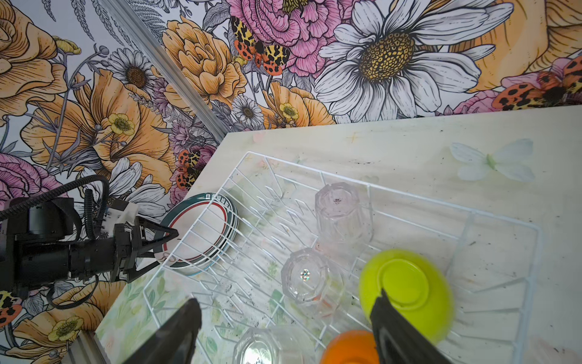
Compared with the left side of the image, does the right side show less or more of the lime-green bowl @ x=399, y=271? more
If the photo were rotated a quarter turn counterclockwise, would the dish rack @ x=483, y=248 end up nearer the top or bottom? top
